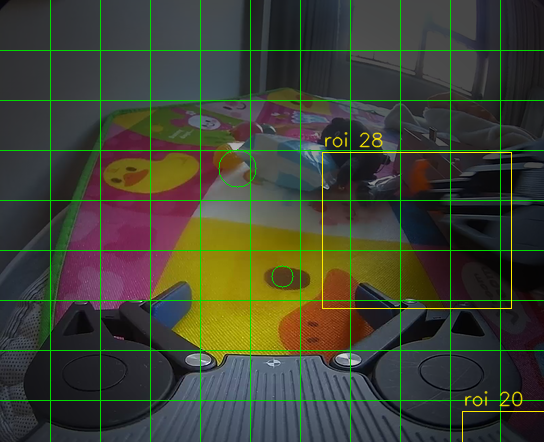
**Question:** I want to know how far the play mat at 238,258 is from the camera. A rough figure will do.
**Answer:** Depth: 17 cm.

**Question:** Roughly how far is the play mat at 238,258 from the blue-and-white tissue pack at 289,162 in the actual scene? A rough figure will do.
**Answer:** roughly 11 cm

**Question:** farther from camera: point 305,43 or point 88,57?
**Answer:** Point 305,43.

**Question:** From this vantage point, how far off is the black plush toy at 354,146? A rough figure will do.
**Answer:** The black plush toy at 354,146 sits about 27 cm away.

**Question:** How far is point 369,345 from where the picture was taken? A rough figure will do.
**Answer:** Approximately 7 cm.

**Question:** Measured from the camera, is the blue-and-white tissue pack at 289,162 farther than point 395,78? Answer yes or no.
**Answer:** No

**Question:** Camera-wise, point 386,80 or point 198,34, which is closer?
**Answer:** Going with point 198,34.

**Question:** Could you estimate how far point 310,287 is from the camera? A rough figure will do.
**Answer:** I'd estimate 16 cm.

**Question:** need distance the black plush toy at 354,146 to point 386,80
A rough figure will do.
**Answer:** Approximately 201 cm.

